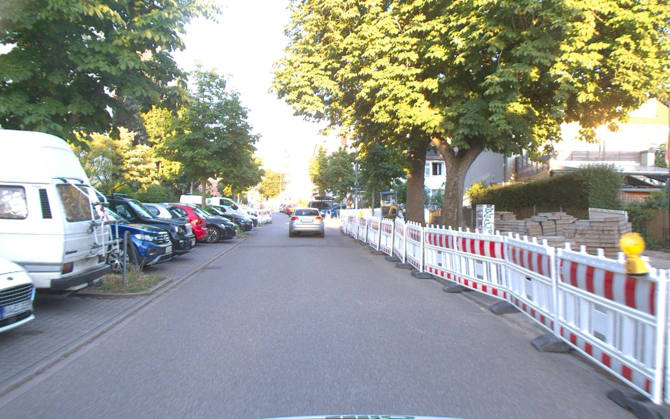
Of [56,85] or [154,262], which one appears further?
[154,262]

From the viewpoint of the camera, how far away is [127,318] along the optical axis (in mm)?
7888

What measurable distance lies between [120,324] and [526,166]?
28010 millimetres

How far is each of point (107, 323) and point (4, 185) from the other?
2.35 metres

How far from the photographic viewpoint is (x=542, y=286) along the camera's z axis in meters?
7.11

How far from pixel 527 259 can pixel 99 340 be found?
5.52 metres

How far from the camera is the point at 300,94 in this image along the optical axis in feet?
71.1

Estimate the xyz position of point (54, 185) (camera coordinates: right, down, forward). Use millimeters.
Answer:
(-3920, -264, 7722)

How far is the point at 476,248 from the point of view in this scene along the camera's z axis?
392 inches

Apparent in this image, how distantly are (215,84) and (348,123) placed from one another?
25.5 ft

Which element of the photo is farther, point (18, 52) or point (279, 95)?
point (279, 95)

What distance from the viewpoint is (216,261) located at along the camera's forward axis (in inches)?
616

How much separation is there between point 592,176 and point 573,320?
14.4m

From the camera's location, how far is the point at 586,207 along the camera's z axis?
19.9m

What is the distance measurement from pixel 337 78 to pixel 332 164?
35.3 meters

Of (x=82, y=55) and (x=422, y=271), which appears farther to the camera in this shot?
(x=422, y=271)

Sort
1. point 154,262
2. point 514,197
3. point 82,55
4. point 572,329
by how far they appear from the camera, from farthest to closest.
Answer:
point 514,197
point 154,262
point 82,55
point 572,329

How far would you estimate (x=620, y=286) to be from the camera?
5057mm

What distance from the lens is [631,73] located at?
15671mm

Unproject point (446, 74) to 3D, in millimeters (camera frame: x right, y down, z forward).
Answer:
(3472, -4116, 18527)

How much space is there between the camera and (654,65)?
51.3 ft

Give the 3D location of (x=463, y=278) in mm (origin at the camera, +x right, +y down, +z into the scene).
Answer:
(2301, 1288, 10537)

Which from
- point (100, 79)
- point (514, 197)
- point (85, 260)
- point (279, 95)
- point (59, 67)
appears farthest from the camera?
point (514, 197)
